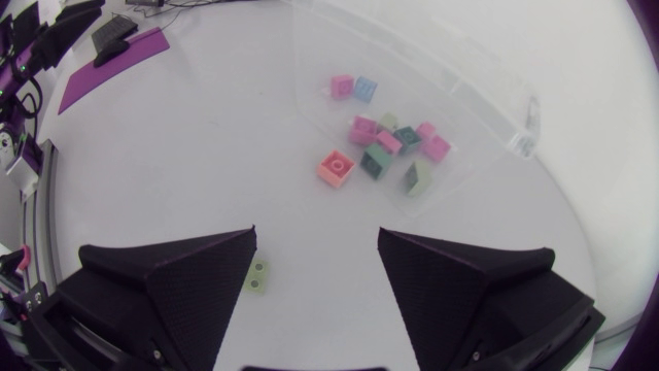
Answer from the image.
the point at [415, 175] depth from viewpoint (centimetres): 22.0
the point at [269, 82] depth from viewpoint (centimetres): 36.9
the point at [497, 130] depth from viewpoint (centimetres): 11.5
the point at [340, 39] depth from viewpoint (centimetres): 18.5
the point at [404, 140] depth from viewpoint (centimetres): 20.7
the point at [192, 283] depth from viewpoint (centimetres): 5.6
